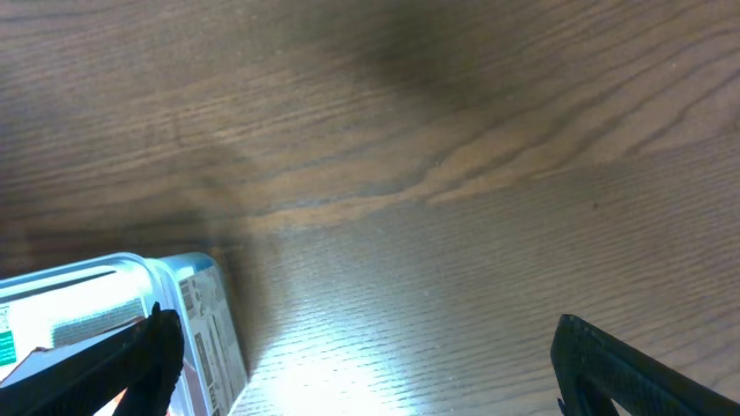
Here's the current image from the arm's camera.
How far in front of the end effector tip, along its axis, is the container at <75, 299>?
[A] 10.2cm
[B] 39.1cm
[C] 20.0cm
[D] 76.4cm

[A]

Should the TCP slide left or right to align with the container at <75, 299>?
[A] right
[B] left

[B]

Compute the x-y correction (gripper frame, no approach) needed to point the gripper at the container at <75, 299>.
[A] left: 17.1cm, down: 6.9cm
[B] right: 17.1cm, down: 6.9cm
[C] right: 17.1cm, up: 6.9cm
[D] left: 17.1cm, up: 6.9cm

[A]

